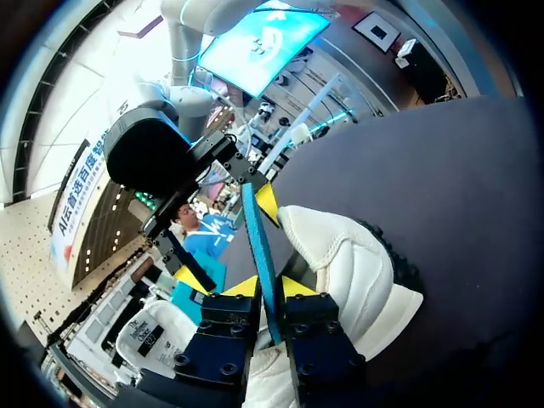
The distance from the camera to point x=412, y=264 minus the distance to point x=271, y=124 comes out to -4.71 m.
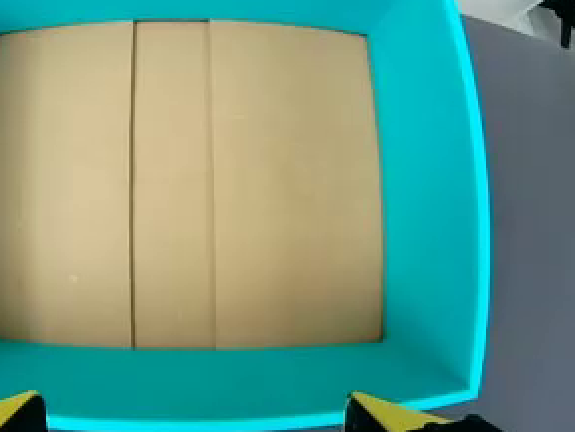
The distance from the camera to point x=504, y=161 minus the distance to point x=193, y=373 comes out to 0.15 m.
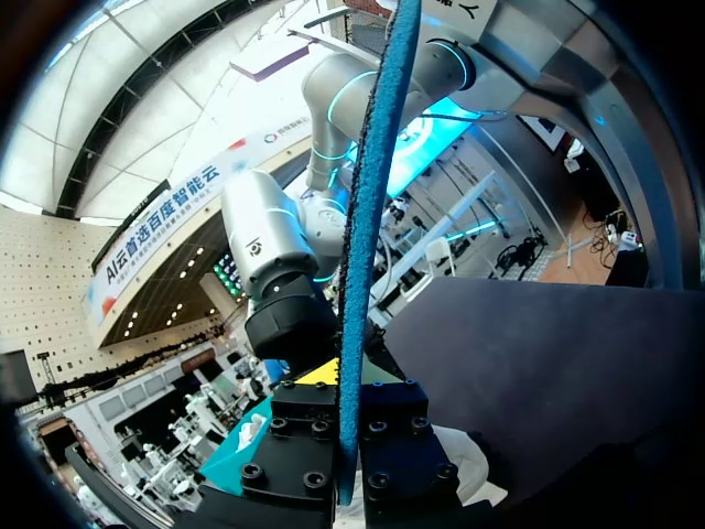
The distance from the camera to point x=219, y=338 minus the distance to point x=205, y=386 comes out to 2.16 m.
